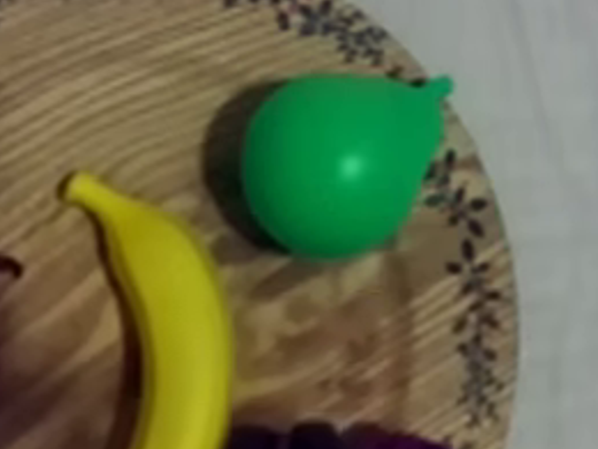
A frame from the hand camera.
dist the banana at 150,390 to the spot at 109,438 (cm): 3.6
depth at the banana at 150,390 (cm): 31.9
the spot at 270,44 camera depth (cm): 36.4
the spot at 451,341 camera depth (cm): 38.1
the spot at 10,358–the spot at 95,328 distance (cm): 3.5
